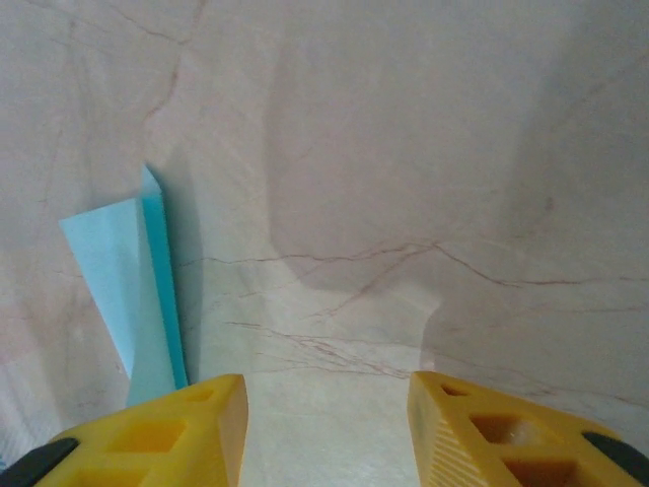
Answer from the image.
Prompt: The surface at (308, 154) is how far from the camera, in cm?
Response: 10 centimetres

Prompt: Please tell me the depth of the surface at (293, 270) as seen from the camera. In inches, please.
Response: 5 inches

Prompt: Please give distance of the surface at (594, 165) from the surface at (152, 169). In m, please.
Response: 0.13 metres

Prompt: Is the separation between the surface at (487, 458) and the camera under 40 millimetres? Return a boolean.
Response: false

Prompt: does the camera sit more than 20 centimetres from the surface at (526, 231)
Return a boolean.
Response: false

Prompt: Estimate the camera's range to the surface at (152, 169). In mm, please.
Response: 137 millimetres

